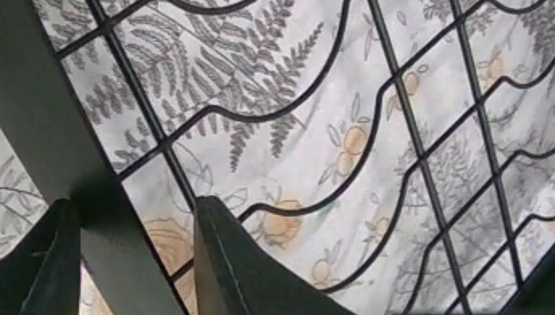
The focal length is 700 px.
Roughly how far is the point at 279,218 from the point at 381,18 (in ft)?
0.279

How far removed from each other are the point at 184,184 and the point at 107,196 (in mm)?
83

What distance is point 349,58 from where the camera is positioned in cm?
26.1

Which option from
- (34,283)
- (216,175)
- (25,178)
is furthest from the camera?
(216,175)

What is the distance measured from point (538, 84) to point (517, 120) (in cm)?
2.3

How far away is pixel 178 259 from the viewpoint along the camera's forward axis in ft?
0.734

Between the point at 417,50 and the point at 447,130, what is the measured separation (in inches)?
1.71

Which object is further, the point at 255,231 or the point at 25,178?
the point at 255,231

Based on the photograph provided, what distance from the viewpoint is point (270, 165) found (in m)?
0.244

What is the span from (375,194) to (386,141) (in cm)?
2.2

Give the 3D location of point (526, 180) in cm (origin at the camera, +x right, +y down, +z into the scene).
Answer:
(12.0, 1.0, 36.9)

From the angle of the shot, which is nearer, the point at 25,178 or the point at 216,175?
the point at 25,178

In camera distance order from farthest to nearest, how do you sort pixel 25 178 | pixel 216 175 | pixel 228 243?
1. pixel 216 175
2. pixel 25 178
3. pixel 228 243

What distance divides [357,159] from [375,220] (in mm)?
30

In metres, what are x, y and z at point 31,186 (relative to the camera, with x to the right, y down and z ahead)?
(-0.067, 0.008, 0.182)

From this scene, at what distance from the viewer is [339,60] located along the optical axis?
0.258 metres

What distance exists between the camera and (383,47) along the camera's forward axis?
0.895 feet

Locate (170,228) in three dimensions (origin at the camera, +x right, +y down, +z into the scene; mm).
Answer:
(-34, 22, 219)

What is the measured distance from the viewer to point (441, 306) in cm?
33.8

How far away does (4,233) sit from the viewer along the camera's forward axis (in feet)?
0.588

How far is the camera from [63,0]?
17.7 centimetres

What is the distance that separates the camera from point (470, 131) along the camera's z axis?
326 millimetres
